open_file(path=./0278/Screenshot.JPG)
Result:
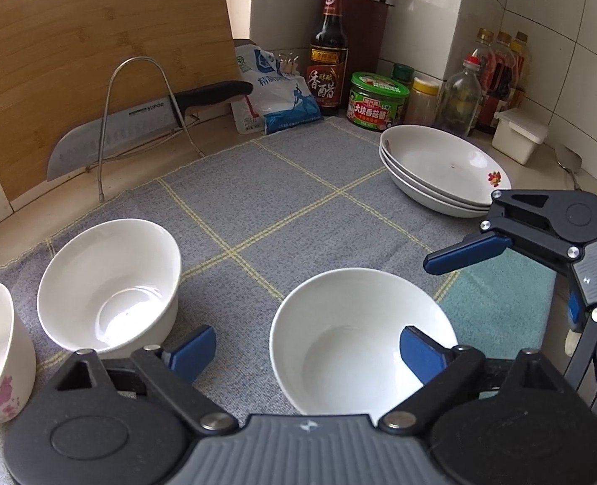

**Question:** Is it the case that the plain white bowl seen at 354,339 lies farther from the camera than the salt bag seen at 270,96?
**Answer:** No.

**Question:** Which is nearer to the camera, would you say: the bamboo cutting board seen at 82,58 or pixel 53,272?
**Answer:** pixel 53,272

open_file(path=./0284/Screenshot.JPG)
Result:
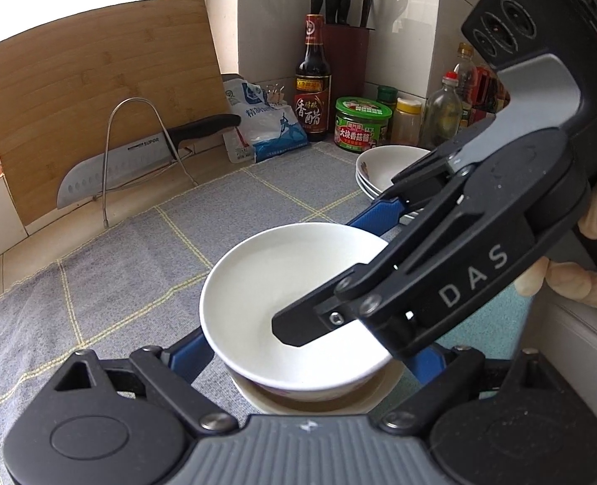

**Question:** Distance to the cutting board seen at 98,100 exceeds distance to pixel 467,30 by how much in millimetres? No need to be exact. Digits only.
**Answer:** 202

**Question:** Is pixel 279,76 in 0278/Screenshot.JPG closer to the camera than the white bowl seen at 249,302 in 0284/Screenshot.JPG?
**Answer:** No.

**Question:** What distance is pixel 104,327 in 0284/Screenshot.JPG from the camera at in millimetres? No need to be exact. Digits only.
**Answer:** 243

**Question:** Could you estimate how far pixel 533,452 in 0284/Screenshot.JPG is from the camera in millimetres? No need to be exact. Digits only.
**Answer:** 37

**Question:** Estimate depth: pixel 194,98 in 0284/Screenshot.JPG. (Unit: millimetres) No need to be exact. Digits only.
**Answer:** 421

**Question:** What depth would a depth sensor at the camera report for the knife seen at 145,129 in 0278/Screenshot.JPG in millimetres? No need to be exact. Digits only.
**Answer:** 329

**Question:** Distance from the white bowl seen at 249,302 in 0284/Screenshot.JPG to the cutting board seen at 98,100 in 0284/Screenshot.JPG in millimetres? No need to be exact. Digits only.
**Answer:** 352

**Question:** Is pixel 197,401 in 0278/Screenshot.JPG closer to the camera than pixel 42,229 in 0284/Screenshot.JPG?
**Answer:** Yes.

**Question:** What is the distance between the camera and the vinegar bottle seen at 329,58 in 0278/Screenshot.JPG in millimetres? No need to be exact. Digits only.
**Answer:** 453

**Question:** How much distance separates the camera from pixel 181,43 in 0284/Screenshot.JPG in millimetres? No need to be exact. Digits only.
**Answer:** 379

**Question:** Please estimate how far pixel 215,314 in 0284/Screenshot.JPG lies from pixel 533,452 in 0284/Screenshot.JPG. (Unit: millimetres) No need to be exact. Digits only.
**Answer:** 140

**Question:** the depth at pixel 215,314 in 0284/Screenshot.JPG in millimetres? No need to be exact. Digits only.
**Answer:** 147

